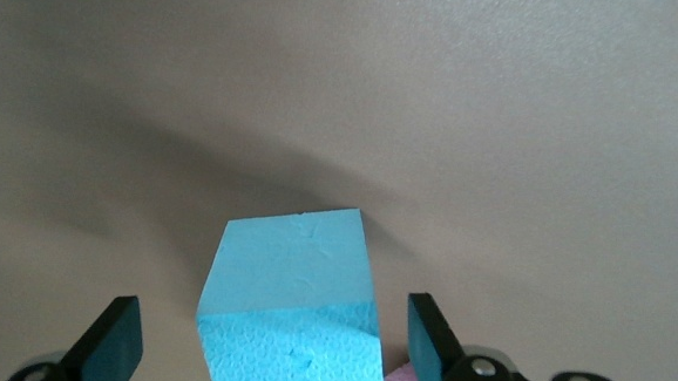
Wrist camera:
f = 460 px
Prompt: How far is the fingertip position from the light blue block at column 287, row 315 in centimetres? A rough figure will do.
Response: around 3 centimetres

